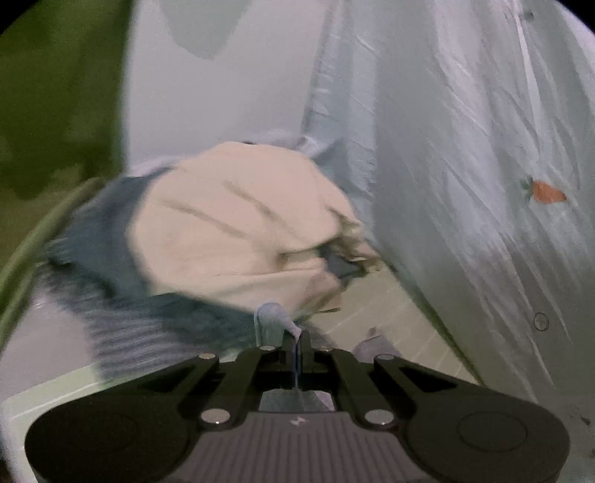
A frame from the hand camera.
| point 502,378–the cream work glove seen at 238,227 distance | 0.450m. |
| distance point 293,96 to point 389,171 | 0.252m. |
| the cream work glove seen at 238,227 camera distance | 0.283m. |
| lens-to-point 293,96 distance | 0.491m. |
